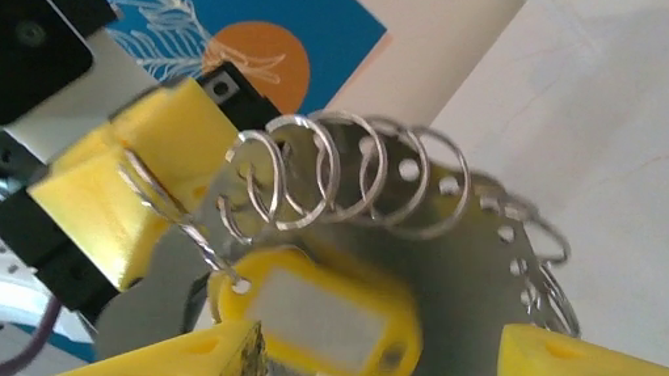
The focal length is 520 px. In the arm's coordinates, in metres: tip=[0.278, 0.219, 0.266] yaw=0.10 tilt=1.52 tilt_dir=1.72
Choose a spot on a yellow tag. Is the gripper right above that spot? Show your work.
Yellow tag: at (323, 324)
Where the gripper would land: below the picture
Gap right in the picture: about -0.017 m
Gap up in the picture: about 0.015 m
Picture right, in the arm's axes = (cos(yaw), sin(yaw)) = (cos(0.10), sin(0.10)) = (0.995, 0.100)
Picture up, in the arm's axes = (-sin(yaw), cos(yaw)) = (-0.100, 0.995)
Move = gap right * picture right + gap up * picture up = -0.017 * (0.995, 0.100) + 0.015 * (-0.100, 0.995) = (-0.018, 0.013) m
Target = tip + move = (0.278, 0.219) + (-0.018, 0.013) = (0.260, 0.232) m
Distance to move = sqrt((-0.018)^2 + 0.013^2) = 0.022 m
Lined up (within 0.02 m)? 0.022 >= 0.02, so no
